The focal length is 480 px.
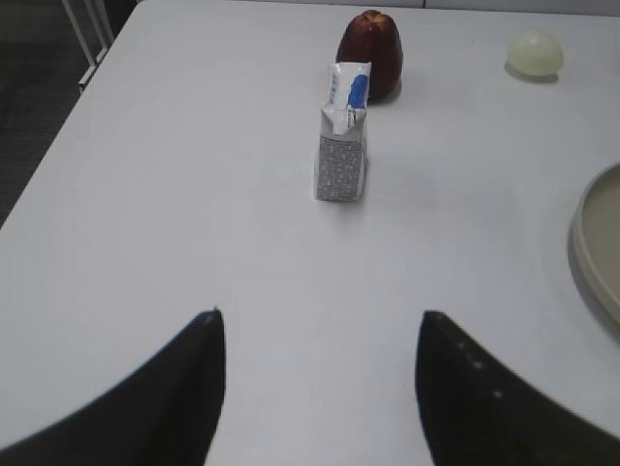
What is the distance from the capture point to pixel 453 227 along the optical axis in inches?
16.53

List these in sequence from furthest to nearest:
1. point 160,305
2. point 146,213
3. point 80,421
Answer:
point 146,213, point 160,305, point 80,421

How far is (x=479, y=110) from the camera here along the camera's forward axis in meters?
0.522

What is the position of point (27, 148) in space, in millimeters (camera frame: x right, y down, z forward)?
(-856, -257, 1468)

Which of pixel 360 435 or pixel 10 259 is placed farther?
pixel 10 259

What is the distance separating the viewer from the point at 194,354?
9.5 cm

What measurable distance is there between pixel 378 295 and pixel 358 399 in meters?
0.083

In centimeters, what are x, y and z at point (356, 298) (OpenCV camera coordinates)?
(3.6, 5.0, 37.3)

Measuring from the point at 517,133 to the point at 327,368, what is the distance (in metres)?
0.329

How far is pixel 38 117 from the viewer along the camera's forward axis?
1.549 meters

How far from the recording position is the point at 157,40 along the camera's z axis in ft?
1.861

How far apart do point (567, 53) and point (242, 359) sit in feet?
1.812

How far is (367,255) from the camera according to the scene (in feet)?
1.306

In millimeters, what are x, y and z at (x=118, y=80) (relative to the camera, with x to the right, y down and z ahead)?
(-206, -164, 519)

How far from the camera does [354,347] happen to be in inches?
13.71

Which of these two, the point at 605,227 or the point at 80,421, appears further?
the point at 605,227

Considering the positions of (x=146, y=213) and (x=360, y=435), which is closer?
(x=360, y=435)

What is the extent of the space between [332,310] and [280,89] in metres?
0.274

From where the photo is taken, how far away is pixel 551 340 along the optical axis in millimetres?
360

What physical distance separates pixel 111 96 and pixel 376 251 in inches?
12.69

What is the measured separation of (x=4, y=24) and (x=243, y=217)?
6.587ft

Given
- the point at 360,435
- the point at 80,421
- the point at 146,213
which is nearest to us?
the point at 80,421

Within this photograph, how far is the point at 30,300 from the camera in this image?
35.7 cm
